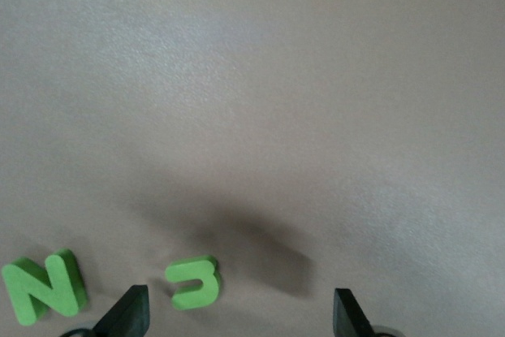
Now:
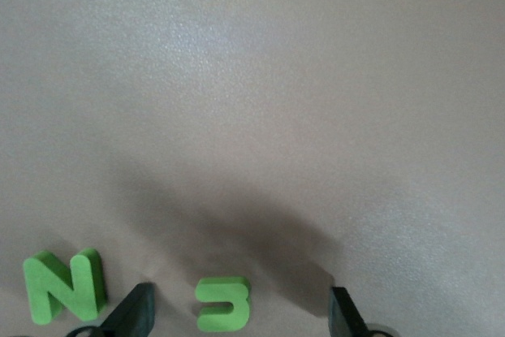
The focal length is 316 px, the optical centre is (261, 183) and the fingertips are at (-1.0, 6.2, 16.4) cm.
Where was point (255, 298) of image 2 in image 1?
[223, 274]
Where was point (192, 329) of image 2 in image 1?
[166, 308]
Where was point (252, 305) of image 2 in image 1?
[222, 281]
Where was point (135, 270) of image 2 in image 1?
[109, 262]
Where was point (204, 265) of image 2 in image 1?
[173, 251]
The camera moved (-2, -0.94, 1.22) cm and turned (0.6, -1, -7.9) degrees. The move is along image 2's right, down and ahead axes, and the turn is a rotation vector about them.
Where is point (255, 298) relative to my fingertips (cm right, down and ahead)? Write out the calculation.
Same point in image 1: (223, 274)
Lens distortion: small
With the camera's turn undone = (223, 274) rotated by (-0.6, 1, 7.9) degrees = (216, 272)
Shift in x = 216 - 255 = -39 px
Pixels from centre = 216 - 261 = -45 px
Depth = (focal length * move right - pixels from centre * move ahead) / shift = (316 * (-2) - (-45) * 1.22) / (-39) = (-632 - (-54.9)) / (-39) = -577.1 / (-39) = 14.8 cm
Right of the camera = (x - centre x) * depth / focal length = (255 - 261) * 14.8 / 316 = -0.3 cm
Down from the camera = (y - centre y) * depth / focal length = (298 - 183) * 14.8 / 316 = 5.4 cm
From the fingertips = (right, down, depth) - fingertips = (-0.3, 5.4, 14.8) - (-1.0, 6.2, 16.4) = (0.7, -0.8, -1.6) cm
Between the fingers? yes
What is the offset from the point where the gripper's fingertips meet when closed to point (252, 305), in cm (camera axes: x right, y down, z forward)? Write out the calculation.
Same point in image 1: (222, 281)
Lens distortion: small
With the camera's turn undone = (222, 281) rotated by (-0.6, 1, 7.9) degrees = (214, 278)
Shift in x = 214 - 252 = -38 px
Pixels from centre = 214 - 261 = -47 px
Depth = (focal length * move right - pixels from centre * move ahead) / shift = (316 * (-2) - (-47) * 1.22) / (-38) = (-632 - (-57.34)) / (-38) = -574.66 / (-38) = 15.1 cm
Right of the camera = (x - centre x) * depth / focal length = (252 - 261) * 15.1 / 316 = -0.4 cm
Down from the camera = (y - centre y) * depth / focal length = (305 - 183) * 15.1 / 316 = 5.8 cm
From the fingertips = (right, down, depth) - fingertips = (-0.4, 5.8, 15.1) - (-1.0, 6.2, 16.4) = (0.6, -0.4, -1.3) cm
Between the fingers? yes
